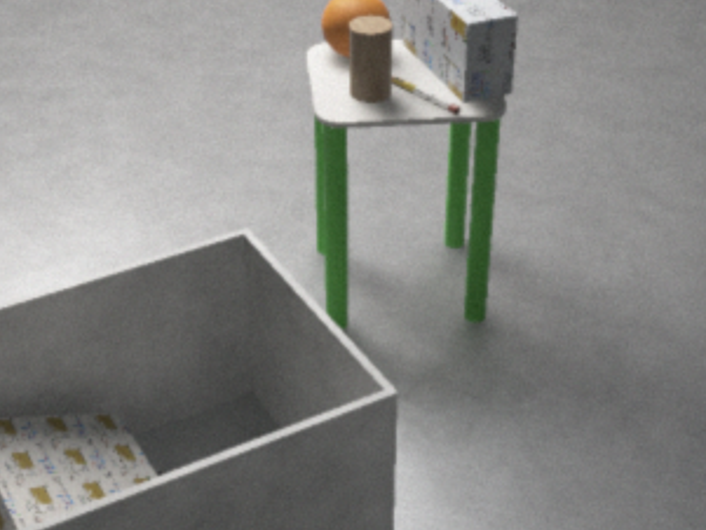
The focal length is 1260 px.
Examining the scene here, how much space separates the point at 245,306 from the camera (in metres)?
1.364

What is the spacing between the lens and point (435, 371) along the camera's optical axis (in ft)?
4.827

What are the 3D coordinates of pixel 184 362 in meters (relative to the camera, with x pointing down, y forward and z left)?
(0.105, 1.360, 0.182)

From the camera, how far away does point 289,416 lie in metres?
1.351

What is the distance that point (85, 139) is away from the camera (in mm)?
1916

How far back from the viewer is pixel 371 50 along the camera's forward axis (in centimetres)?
136.1

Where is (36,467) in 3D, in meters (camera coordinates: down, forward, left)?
(0.192, 1.195, 0.300)

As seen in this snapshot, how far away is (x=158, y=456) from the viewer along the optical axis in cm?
135.2

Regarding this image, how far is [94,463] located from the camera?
4.036ft

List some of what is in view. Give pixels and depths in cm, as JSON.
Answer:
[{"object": "box", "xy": [458, 31], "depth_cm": 136.6}, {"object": "cylinder", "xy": [371, 59], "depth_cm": 136.7}]

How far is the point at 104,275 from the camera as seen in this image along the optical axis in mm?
1250
